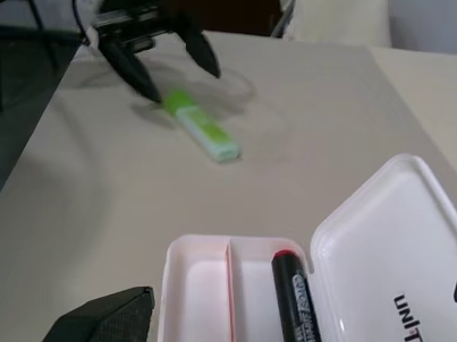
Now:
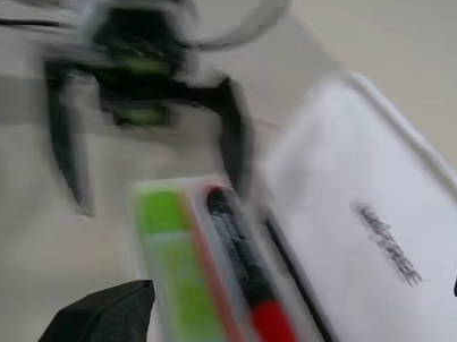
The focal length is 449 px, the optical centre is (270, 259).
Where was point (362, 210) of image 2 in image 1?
[400, 302]
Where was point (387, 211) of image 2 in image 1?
[423, 310]
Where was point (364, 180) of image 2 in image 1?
[408, 271]
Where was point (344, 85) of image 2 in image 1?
[406, 167]
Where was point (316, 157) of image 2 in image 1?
[368, 238]
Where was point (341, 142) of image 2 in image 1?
[394, 226]
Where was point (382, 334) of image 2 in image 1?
out of view
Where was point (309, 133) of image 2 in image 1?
[366, 211]
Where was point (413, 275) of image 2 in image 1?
out of view
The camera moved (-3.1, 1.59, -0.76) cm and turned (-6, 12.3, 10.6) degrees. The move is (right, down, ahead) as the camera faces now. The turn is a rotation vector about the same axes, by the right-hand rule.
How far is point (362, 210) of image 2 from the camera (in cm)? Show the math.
Match in image 1: (400, 302)
Lens distortion: small
Corrected for the turn = (400, 302) rotated by (6, -12.3, -10.6) degrees = (302, 239)
Shift in x = 302 - 362 = -60 px
Pixels from centre = 302 - 270 = 32 px
Depth = (focal length * move right - pixels from centre * move ahead) / shift = (449 * (-3.1) - 32 * (-0.76)) / (-60) = (-1391.9 - (-24.32)) / (-60) = -1367.58 / (-60) = 22.8 cm
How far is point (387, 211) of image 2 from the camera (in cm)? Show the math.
Match in image 1: (423, 310)
Lens distortion: small
Corrected for the turn = (423, 310) rotated by (6, -12.3, -10.6) degrees = (323, 243)
Shift in x = 323 - 387 = -64 px
Pixels from centre = 323 - 270 = 53 px
Depth = (focal length * move right - pixels from centre * move ahead) / shift = (449 * (-3.1) - 53 * (-0.76)) / (-64) = (-1391.9 - (-40.28)) / (-64) = -1351.62 / (-64) = 21.1 cm
